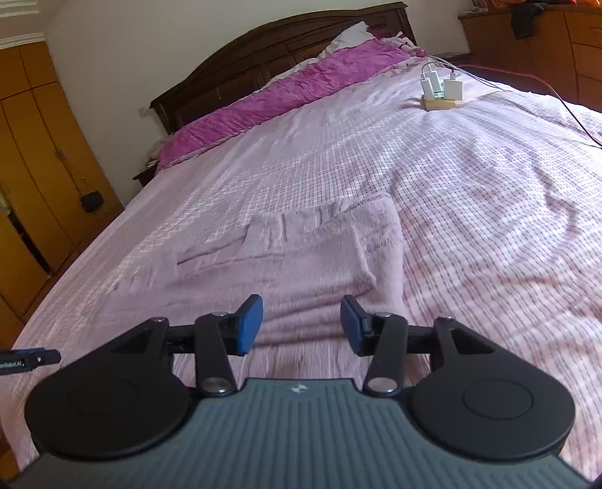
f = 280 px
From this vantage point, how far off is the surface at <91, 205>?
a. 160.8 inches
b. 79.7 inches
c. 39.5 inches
b

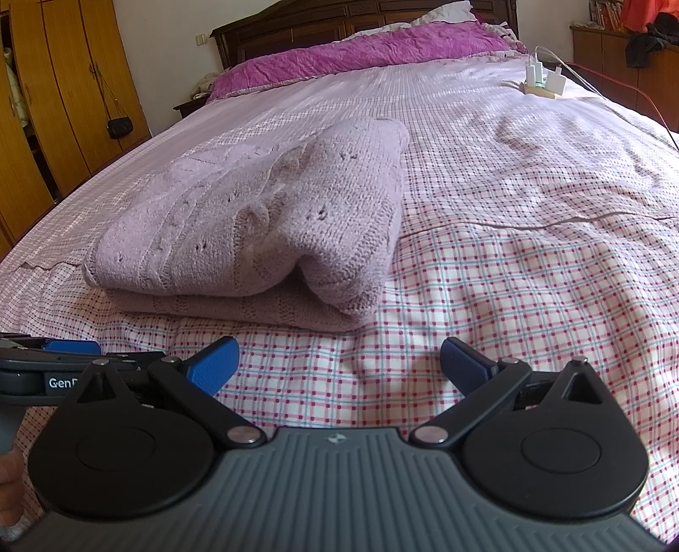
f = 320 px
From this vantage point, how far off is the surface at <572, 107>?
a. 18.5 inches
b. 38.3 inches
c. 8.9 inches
a

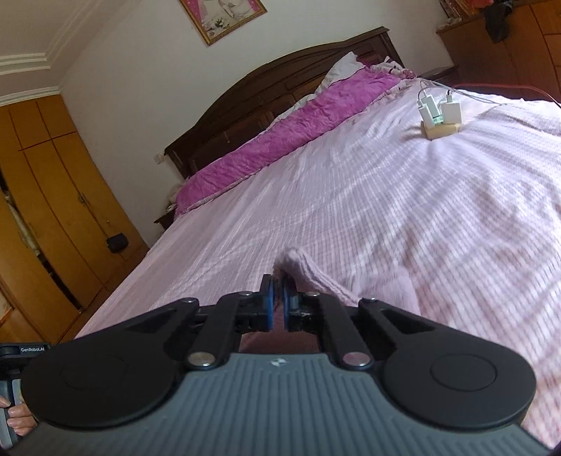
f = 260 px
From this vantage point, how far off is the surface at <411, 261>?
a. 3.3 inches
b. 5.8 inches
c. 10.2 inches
c

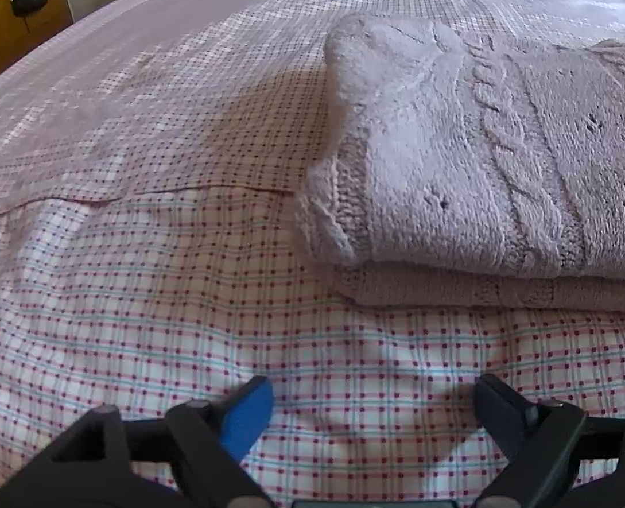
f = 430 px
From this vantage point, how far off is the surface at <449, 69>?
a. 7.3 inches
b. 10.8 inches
a

